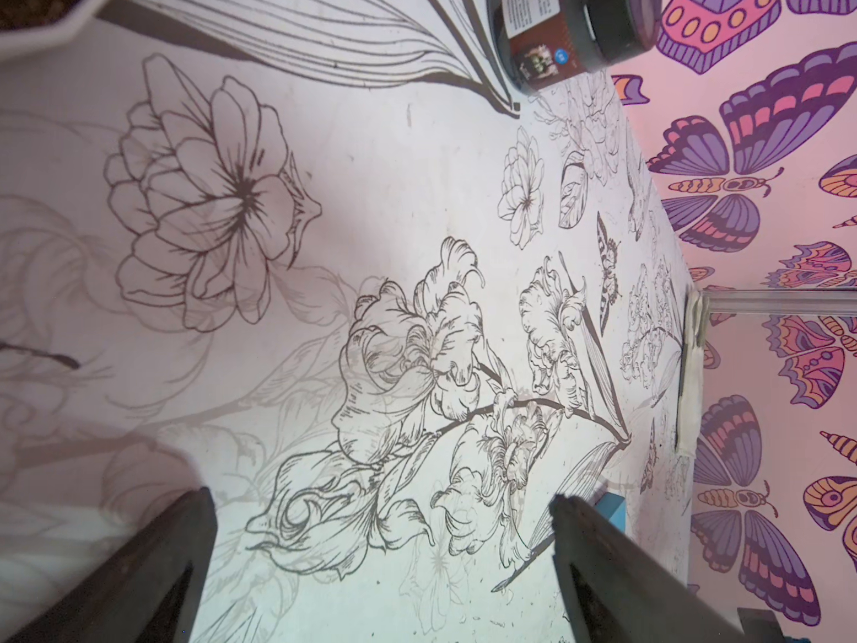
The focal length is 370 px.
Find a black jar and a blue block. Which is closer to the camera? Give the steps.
Black jar: pixel (576, 26), depth ≈ 16.6 cm
Blue block: pixel (613, 503), depth ≈ 32.5 cm
Comparison: 16.6 < 32.5
Closer to the camera: black jar
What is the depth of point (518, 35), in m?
0.18
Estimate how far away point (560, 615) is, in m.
0.26
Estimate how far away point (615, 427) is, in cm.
34.7
